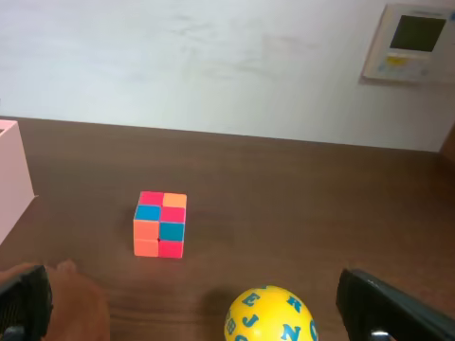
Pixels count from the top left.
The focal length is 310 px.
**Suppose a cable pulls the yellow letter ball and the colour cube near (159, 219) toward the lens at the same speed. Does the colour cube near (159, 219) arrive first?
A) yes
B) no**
B)

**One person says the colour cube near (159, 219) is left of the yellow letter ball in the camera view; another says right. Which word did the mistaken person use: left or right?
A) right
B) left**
A)

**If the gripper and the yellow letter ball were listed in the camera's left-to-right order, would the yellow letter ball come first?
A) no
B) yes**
A)

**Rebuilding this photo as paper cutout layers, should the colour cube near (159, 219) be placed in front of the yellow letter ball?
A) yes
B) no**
B)

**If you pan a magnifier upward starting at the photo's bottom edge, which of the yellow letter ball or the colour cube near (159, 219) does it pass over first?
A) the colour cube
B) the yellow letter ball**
B)

